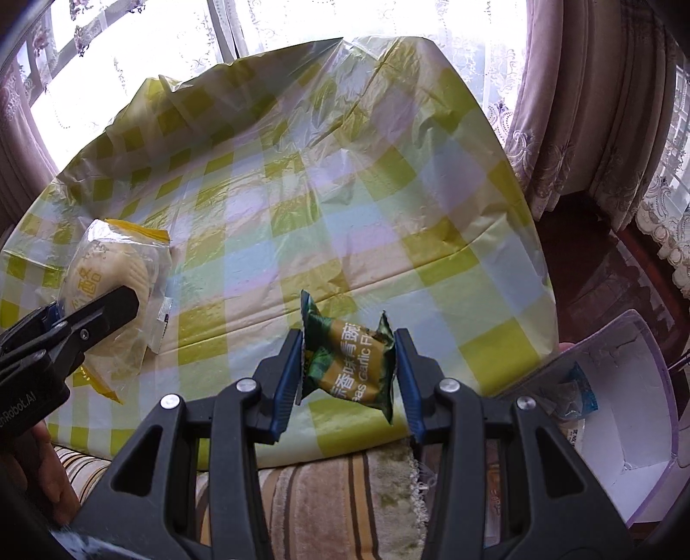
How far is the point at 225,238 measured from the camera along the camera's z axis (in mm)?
276

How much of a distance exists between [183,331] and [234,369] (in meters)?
0.073

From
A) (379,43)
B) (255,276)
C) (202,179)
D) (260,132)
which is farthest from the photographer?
(260,132)

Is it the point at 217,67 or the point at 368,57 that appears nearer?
the point at 368,57

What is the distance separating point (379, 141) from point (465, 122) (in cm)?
11.5

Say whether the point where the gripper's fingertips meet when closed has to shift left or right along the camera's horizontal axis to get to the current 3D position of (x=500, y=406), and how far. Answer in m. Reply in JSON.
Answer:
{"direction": "right", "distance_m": 0.049}

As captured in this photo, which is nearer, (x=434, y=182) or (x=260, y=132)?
(x=434, y=182)

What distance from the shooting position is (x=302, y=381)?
0.353 ft

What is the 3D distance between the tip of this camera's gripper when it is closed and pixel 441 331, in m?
0.086

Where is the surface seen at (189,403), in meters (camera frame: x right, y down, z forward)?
(-0.054, 0.046, 0.069)

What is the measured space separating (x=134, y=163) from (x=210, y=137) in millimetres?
208

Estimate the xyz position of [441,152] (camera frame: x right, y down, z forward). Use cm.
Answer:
(9.0, -11.3, 23.1)

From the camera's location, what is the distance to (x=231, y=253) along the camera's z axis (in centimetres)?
26.0

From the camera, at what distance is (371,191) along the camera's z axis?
27.8 centimetres

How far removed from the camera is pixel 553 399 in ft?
0.690

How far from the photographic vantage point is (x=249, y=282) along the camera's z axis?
9.20 inches

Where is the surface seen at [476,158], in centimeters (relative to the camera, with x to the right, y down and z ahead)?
(11.4, -9.8, 20.3)

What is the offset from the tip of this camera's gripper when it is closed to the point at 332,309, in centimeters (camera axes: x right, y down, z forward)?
(-1.4, -0.4, 7.6)

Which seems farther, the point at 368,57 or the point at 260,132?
the point at 260,132

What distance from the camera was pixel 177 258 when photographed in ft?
0.888

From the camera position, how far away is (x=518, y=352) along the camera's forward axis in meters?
0.161

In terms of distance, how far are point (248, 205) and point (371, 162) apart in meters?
0.158

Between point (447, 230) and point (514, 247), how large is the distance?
66 millimetres

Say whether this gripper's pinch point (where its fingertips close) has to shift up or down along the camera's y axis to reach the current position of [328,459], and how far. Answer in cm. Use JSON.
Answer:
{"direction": "down", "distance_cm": 8.9}

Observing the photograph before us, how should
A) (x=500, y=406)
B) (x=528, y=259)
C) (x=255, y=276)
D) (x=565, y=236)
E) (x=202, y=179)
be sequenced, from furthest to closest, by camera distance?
(x=565, y=236), (x=202, y=179), (x=255, y=276), (x=528, y=259), (x=500, y=406)

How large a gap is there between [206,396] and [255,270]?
125mm

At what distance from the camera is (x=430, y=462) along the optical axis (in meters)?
0.145
